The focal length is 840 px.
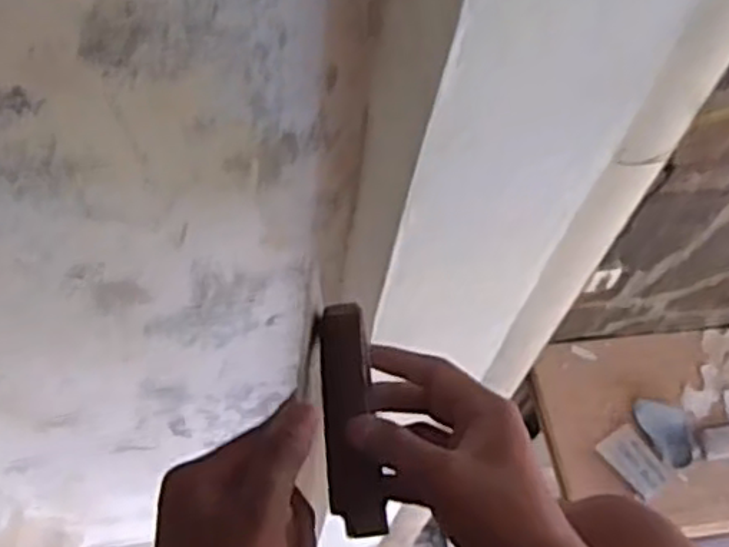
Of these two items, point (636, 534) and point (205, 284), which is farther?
point (205, 284)

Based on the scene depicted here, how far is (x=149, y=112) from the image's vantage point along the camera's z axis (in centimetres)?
76.0

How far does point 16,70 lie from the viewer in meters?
0.68

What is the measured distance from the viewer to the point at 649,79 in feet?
2.02

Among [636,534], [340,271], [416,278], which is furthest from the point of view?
[340,271]

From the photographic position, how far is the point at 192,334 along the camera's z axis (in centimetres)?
118.1

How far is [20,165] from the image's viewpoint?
797 millimetres

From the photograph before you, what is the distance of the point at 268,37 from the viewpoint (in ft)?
2.30

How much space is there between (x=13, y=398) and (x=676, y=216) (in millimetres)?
977

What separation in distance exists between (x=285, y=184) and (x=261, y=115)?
0.12 m

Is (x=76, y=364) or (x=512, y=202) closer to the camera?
(x=512, y=202)

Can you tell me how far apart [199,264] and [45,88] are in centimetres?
35.9

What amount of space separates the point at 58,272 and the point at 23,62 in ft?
1.23

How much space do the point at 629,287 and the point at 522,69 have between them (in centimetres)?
74.2

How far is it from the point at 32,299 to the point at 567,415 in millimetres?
795

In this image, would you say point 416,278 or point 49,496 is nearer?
point 416,278

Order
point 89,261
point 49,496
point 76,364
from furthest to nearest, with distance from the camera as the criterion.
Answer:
point 49,496 → point 76,364 → point 89,261

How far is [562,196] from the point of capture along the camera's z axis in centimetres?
73.6

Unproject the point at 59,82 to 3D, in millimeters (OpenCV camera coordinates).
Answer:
(-265, -166, 703)

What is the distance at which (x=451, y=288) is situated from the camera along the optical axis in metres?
0.87

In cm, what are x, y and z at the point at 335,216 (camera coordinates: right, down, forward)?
(-3.6, -6.8, 98.5)

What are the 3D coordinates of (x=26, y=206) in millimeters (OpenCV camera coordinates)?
(-356, -71, 860)

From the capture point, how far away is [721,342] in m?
1.41
